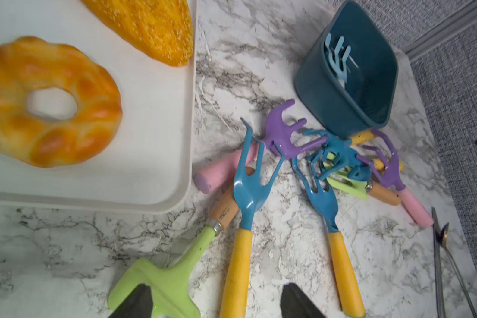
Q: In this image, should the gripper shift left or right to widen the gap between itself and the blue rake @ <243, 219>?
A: left
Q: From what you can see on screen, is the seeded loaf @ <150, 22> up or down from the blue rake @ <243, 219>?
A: up
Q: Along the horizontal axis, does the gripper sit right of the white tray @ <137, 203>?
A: yes
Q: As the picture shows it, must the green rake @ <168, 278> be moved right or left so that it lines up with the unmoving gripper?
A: right
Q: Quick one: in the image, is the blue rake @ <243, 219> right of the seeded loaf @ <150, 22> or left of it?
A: right
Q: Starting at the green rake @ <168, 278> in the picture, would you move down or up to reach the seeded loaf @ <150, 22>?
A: up
